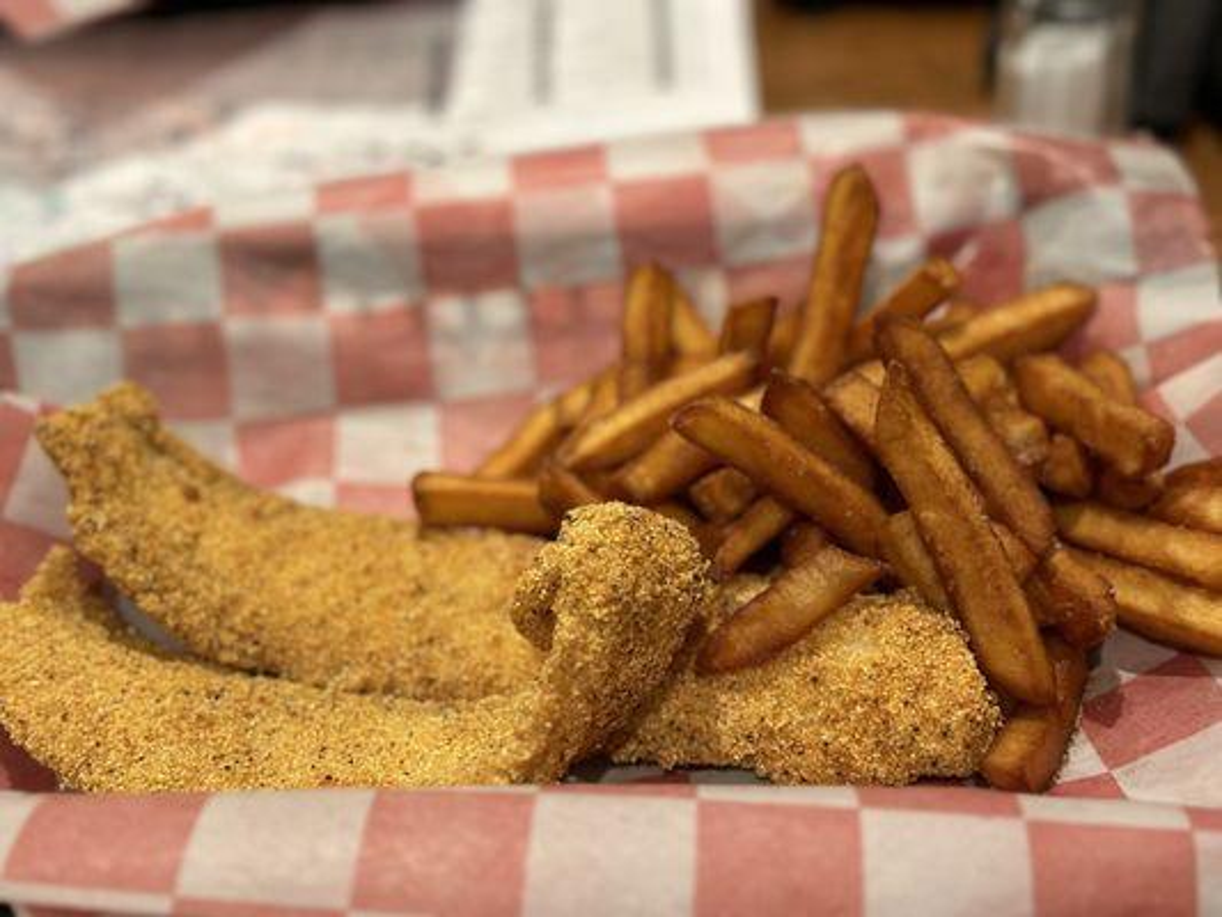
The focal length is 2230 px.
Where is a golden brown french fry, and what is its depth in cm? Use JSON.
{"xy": [961, 544], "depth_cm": 40.2}
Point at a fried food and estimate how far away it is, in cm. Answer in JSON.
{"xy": [461, 647], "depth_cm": 43.7}
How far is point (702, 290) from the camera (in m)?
0.546
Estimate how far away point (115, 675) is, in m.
0.423
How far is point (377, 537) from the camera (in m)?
0.465
